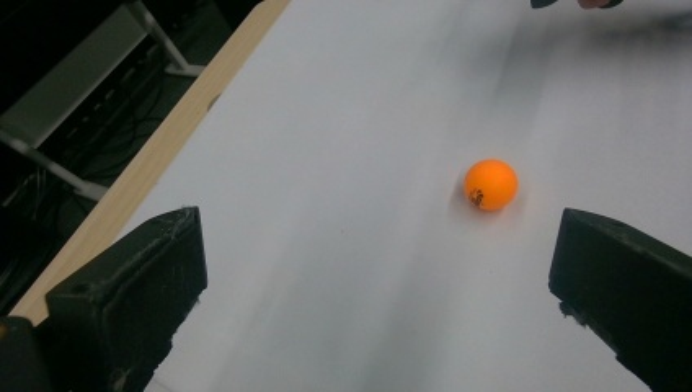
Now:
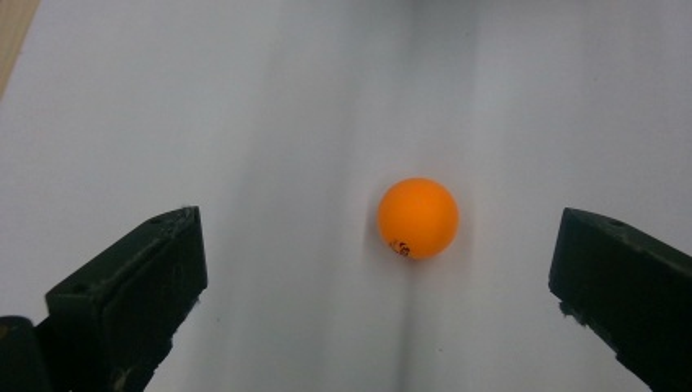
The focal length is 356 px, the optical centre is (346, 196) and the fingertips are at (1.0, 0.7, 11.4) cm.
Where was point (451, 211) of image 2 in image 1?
[513, 181]
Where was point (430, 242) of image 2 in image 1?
[497, 196]
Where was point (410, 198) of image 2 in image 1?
[489, 167]
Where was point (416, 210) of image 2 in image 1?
[491, 174]
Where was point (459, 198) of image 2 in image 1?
[520, 175]
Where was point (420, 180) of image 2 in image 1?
[495, 160]
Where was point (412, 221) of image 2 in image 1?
[488, 178]
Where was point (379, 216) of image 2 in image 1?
[466, 178]
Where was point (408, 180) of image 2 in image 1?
[488, 160]
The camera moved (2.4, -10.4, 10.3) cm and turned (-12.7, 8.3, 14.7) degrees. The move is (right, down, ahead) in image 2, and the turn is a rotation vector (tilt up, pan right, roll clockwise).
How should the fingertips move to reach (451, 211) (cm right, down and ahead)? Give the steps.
In image 1: (513, 181)
Lens distortion: small
With the camera's turn undone = (513, 181) rotated by (12.7, -8.3, -14.7) degrees = (441, 68)
Disparity in y = 68 - 211 = -143 px
Pixels from centre = 68 - 196 = -128 px
Depth = (focal length * move down - pixels from centre * move ahead) / disparity = (356 * (-10.4) - (-128) * 10.3) / (-143) = (-3702.4 - (-1318.4)) / (-143) = -2384 / (-143) = 16.7 cm
Right of the camera = (x - centre x) * depth / focal length = (451 - 346) * 16.7 / 356 = 4.9 cm
Down from the camera = (y - centre y) * depth / focal length = (211 - 196) * 16.7 / 356 = 0.7 cm
Offset = (right, down, depth) - fingertips = (4.9, 0.7, 16.7) - (1.0, 0.7, 11.4) = (3.9, 0.0, 5.3) cm
Between the fingers? no
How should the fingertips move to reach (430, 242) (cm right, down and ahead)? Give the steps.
In image 1: (497, 196)
Lens distortion: small
With the camera's turn undone = (497, 196) rotated by (12.7, -8.3, -14.7) degrees = (429, 87)
Disparity in y = 87 - 242 = -155 px
Pixels from centre = 87 - 196 = -109 px
Depth = (focal length * move down - pixels from centre * move ahead) / disparity = (356 * (-10.4) - (-109) * 10.3) / (-155) = (-3702.4 - (-1122.7)) / (-155) = -2579.7 / (-155) = 16.6 cm
Right of the camera = (x - centre x) * depth / focal length = (430 - 346) * 16.6 / 356 = 3.9 cm
Down from the camera = (y - centre y) * depth / focal length = (242 - 196) * 16.6 / 356 = 2.1 cm
Offset = (right, down, depth) - fingertips = (3.9, 2.1, 16.6) - (1.0, 0.7, 11.4) = (2.9, 1.4, 5.2) cm
Between the fingers? no
